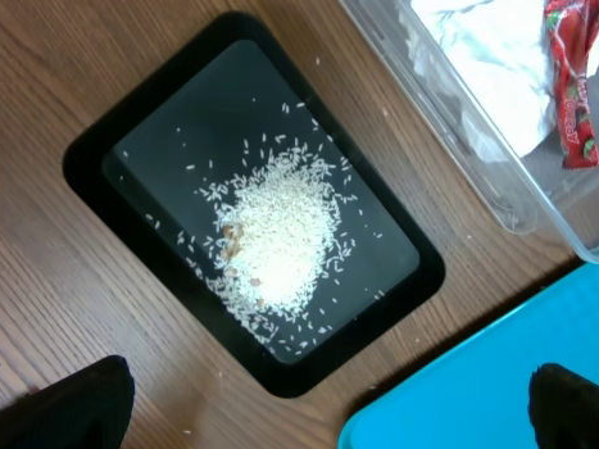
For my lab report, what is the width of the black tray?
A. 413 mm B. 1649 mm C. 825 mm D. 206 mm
D
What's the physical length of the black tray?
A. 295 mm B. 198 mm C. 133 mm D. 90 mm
A
